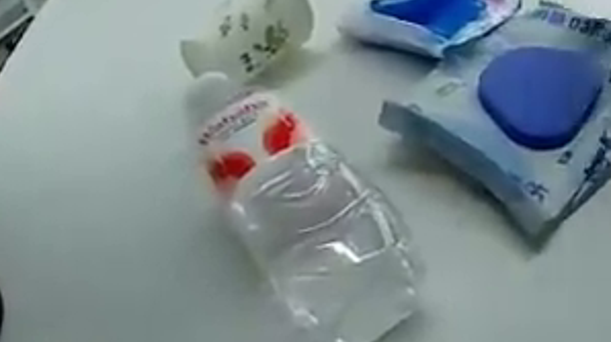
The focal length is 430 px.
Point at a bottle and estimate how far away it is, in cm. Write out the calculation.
Position in the image: (322, 234)
Edges: (242, 239), (350, 168)
Size in the image = √((350 - 242)² + (239 - 168)²) = 129 px
True size ≈ 5.1 cm
Distance = focal length × true size / size in the image = 430 × 5.1 / 129 = 17.0 cm
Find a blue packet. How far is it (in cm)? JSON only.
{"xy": [542, 183], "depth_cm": 20.0}
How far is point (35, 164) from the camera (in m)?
0.283
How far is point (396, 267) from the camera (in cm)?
16.5
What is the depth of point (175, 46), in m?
0.376
